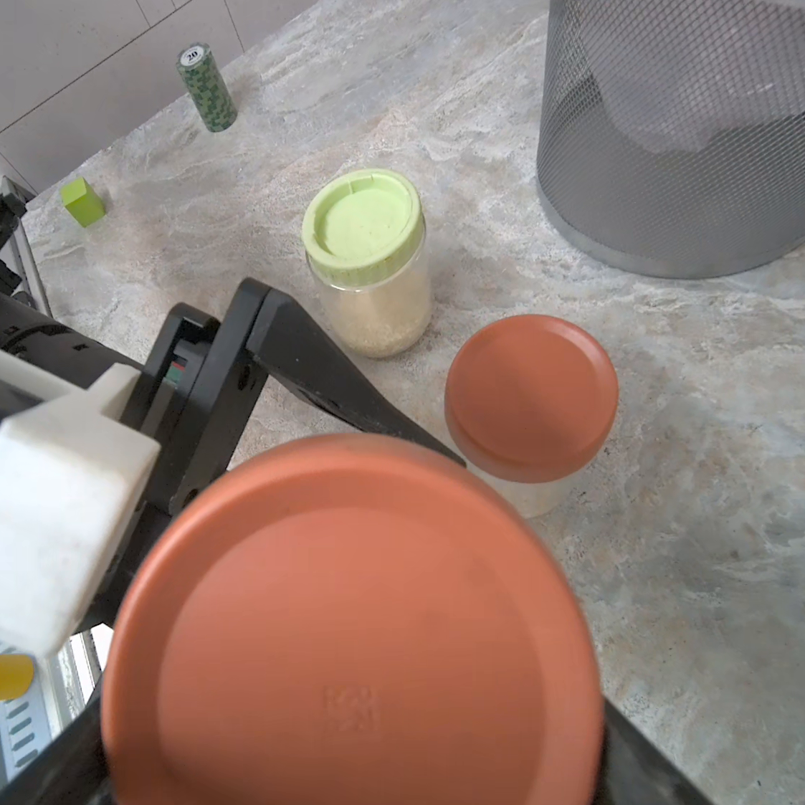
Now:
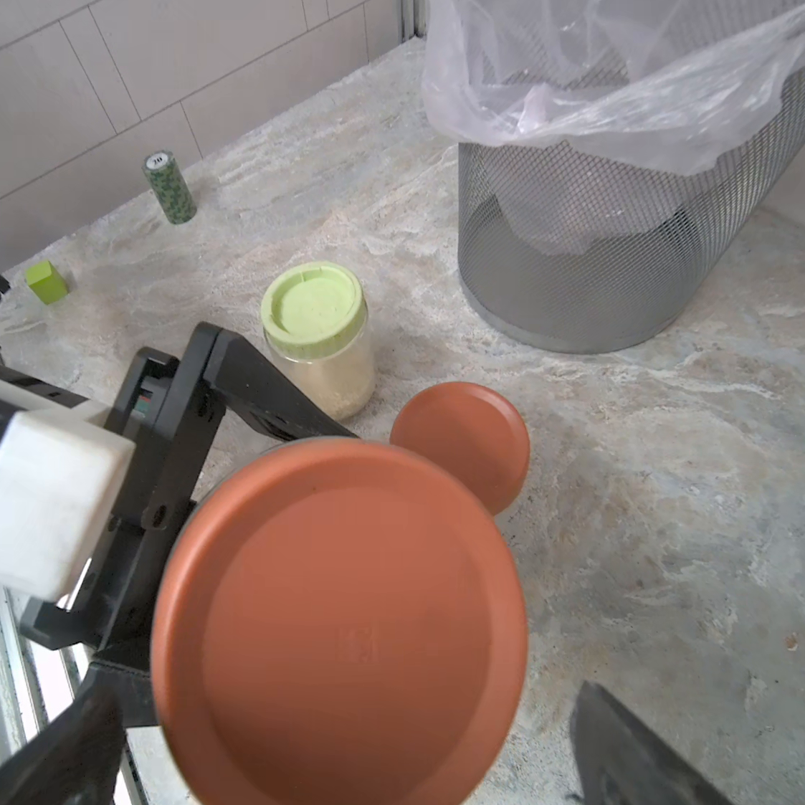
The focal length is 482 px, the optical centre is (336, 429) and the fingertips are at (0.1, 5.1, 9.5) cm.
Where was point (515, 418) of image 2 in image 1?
[600, 358]
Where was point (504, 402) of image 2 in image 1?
[587, 338]
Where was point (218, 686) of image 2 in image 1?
[178, 751]
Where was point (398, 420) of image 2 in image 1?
[457, 358]
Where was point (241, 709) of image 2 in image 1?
[206, 777]
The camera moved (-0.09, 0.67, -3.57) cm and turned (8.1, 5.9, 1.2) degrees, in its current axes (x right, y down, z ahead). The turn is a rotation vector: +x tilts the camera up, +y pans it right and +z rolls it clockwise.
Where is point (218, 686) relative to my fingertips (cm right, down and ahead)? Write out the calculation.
In image 1: (178, 751)
Lens distortion: small
Corrected for the turn = (178, 751) rotated by (-8.1, -5.9, -1.2) degrees = (107, 883)
Parallax in y = 883 - 686 = 197 px
Pixels from centre = 883 - 429 = 454 px
Depth = (focal length * move down - pixels from centre * move ahead) / parallax = (482 * 0.67 - 454 * (-3.57)) / 197 = (322.94 - (-1620.78)) / 197 = 1943.72 / 197 = 9.9 cm
Right of the camera ~ -2.4 cm
Down from the camera ~ 4.9 cm
Offset = (right, down, depth) - fingertips = (-2.4, 4.9, 9.9) - (0.1, 5.1, 9.5) = (-2.5, -0.2, 0.4) cm
Is that point where the fingertips would close? maybe
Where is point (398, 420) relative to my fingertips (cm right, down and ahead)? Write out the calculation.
In image 1: (457, 358)
Lens distortion: small
Corrected for the turn = (457, 358) rotated by (-8.1, -5.9, -1.2) degrees = (404, 425)
Parallax in x = 404 - 398 = 6 px, too small to triangulate
Depth by eye ~ 30.7 cm
Right of the camera = (x - centre x) * depth / focal length = (398 - 336) * 30.7 / 482 = 3.9 cm
Down from the camera = (y - centre y) * depth / focal length = (420 - 429) * 30.7 / 482 = -0.6 cm
Offset = (right, down, depth) - fingertips = (3.9, -0.6, 30.7) - (0.1, 5.1, 9.5) = (3.8, -5.7, 21.2) cm
Is that point where the fingertips would close? no
